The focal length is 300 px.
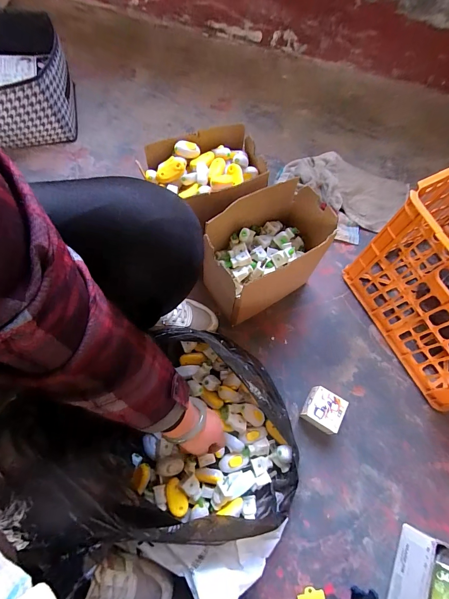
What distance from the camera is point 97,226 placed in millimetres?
262

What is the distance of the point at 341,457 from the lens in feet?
2.007

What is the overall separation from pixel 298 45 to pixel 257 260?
0.893 meters

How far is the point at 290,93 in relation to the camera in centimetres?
101.6

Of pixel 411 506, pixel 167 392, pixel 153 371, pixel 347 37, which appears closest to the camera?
pixel 153 371

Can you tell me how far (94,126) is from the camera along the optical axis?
37.15 inches

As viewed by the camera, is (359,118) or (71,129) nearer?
(71,129)

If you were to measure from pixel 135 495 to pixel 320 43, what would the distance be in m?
1.340

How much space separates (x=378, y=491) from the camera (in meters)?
0.591

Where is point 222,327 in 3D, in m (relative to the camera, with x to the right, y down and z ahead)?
(-0.004, 0.066, 0.704)

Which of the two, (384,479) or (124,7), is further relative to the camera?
(124,7)

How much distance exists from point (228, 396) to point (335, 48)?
3.797 feet

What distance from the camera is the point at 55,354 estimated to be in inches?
8.67

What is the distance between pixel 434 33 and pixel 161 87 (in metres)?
0.851

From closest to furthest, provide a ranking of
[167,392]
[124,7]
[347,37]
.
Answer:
1. [167,392]
2. [347,37]
3. [124,7]

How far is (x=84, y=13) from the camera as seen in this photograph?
1230 mm

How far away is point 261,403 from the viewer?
0.567 meters

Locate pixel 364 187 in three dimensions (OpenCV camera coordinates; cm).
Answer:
(40.2, -32.0, 87.0)

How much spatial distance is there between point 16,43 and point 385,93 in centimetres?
116.7

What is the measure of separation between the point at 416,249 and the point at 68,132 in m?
0.951

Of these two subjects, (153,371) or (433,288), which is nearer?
(153,371)

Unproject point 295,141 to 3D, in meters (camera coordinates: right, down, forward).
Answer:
(0.227, -0.502, 0.963)

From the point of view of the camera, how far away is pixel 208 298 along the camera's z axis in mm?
742
